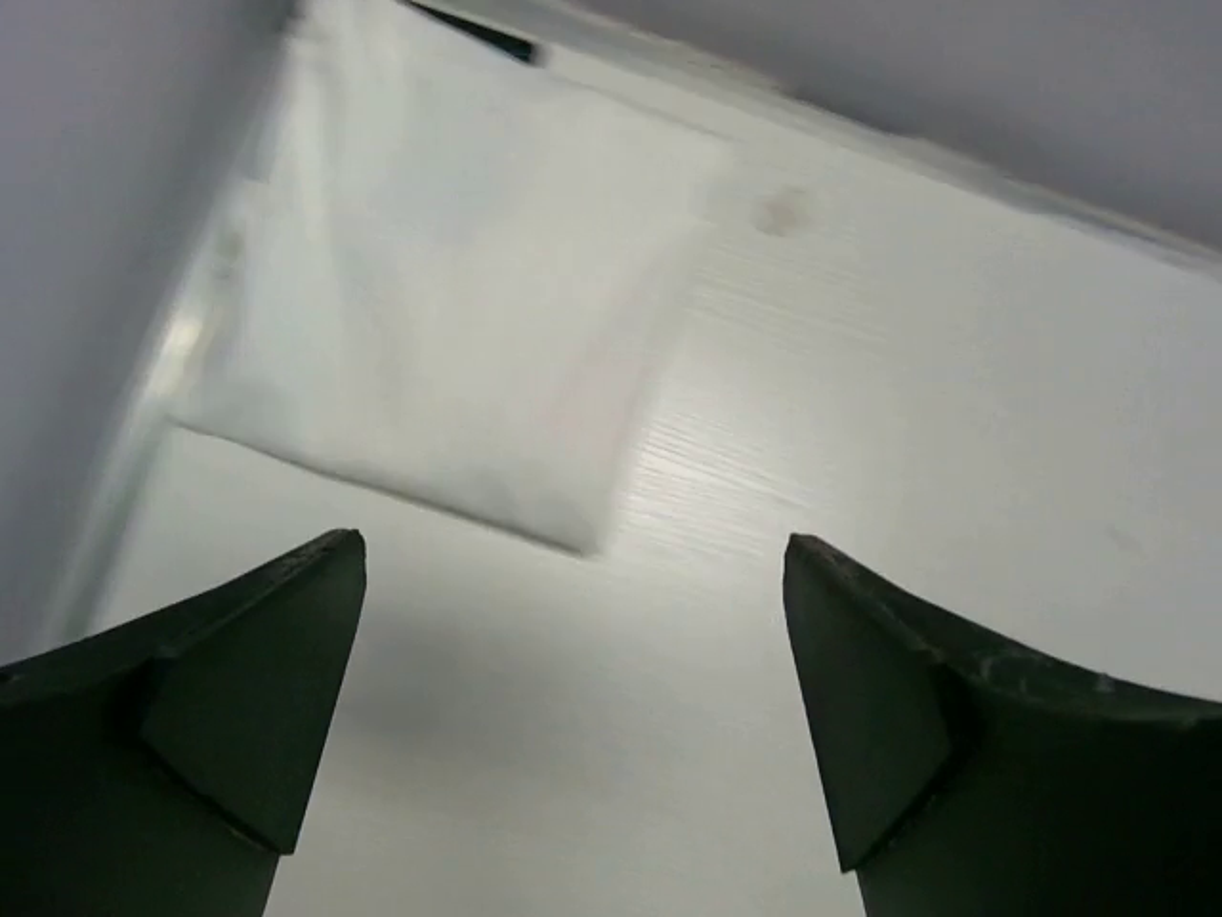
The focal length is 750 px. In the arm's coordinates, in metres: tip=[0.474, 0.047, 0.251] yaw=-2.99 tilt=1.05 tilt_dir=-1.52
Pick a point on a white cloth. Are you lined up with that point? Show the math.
White cloth: at (472, 230)
Spot straight below the gripper: (508, 570)
Gap right in the picture ≈ -0.022 m
Gap up in the picture ≈ 0.177 m
Picture right, in the arm's axes = (cos(yaw), sin(yaw)) = (cos(-2.99), sin(-2.99)) = (-0.989, -0.151)
Picture up, in the arm's axes = (-sin(yaw), cos(yaw)) = (0.151, -0.989)
Move = gap right × picture right + gap up × picture up = -0.022 × (-0.989, -0.151) + 0.177 × (0.151, -0.989) = (0.048, -0.172) m
Goal = tip + move = (0.474, 0.047) + (0.048, -0.172) = (0.522, -0.125) m
Length of the move = √(0.048² + (-0.172)²) = 0.179 m
Lined up (within 0.02 m)? 0.179 ≥ 0.02, so no
